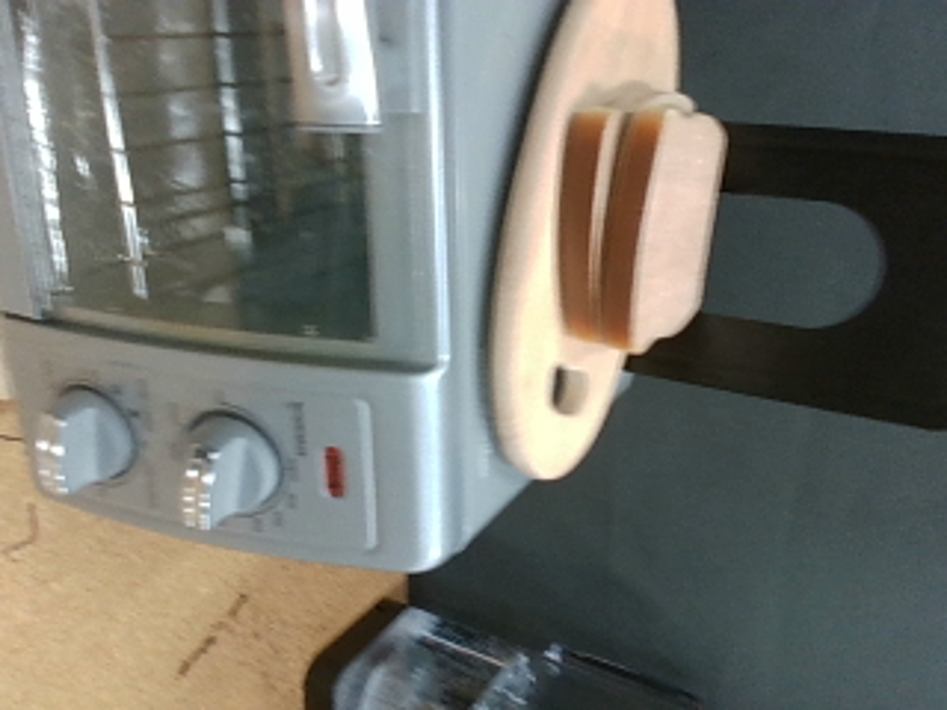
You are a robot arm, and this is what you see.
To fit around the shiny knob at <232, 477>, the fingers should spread 3cm.
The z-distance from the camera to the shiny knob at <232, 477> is 31cm.
